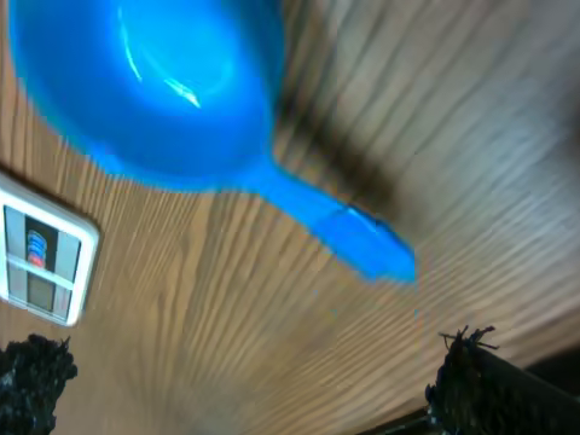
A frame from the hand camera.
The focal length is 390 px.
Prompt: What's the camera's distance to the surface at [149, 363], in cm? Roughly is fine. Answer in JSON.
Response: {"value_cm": 37}

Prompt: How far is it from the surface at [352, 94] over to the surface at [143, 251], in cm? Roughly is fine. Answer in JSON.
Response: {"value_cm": 18}

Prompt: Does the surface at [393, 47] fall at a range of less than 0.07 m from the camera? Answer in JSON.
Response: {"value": false}

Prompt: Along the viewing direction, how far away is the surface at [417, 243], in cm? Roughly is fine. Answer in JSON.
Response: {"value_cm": 20}

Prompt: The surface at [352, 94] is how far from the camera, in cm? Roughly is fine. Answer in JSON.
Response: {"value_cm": 16}

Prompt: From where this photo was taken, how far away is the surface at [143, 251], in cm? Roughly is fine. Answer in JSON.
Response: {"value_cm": 27}

